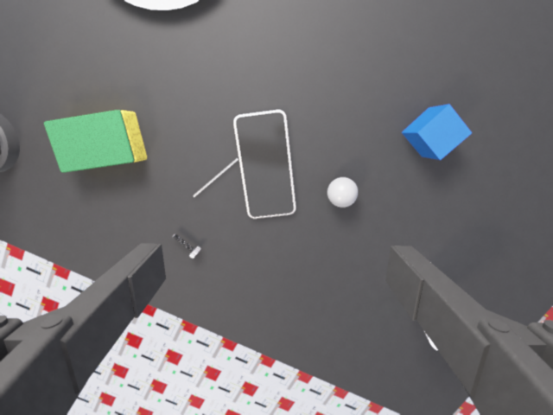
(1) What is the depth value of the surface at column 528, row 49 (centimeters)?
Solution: Maybe 33.6 centimeters.
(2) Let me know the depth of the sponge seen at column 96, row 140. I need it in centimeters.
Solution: Roughly 33.6 centimeters from the viewpoint.
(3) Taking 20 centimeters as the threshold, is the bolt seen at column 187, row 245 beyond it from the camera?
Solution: Yes.
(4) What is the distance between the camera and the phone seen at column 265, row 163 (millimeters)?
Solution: It's about 371 millimeters away.
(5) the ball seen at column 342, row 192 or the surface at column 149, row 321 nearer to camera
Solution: The ball seen at column 342, row 192.
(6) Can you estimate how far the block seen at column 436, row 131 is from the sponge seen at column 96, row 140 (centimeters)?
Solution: It comes to 41.2 centimeters.
